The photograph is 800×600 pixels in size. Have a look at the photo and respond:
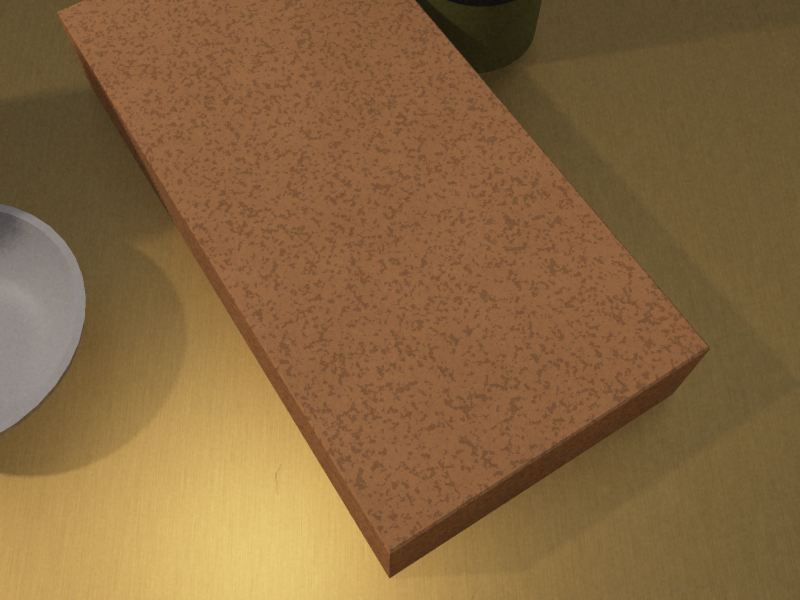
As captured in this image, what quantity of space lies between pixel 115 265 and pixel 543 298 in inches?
6.57

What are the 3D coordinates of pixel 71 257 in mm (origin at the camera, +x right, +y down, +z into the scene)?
(-116, -15, 316)

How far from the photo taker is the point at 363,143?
32.2 centimetres

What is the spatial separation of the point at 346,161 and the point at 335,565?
139mm

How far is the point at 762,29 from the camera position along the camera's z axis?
1.334ft

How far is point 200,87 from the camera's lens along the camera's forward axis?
33.2 centimetres

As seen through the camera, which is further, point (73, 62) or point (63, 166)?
point (73, 62)

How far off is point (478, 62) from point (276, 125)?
0.107 m

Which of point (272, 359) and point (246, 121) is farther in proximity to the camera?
point (246, 121)

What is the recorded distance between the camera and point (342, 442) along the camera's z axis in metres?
0.273

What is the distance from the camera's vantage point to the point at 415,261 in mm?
301

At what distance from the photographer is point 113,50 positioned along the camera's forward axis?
0.339 meters

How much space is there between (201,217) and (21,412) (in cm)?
8.6

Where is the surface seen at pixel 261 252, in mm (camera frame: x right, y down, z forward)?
(-47, -16, 302)

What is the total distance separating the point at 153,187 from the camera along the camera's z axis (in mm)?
358

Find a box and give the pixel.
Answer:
(386, 249)

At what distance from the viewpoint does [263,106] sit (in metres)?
0.329

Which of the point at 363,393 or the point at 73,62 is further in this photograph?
the point at 73,62
